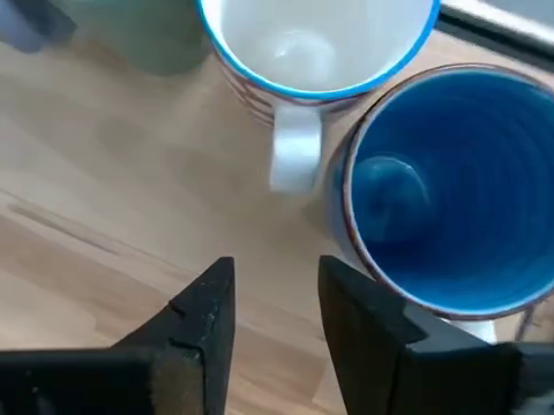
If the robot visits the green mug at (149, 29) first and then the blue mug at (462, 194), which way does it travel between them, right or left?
right
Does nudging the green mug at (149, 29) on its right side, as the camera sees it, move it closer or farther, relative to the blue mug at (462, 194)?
farther
